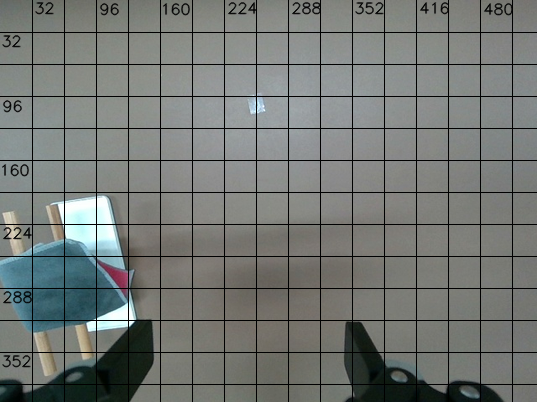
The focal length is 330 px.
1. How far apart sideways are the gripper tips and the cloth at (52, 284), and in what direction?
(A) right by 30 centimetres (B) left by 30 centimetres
B
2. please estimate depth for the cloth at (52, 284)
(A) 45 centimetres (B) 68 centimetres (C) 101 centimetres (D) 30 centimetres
A
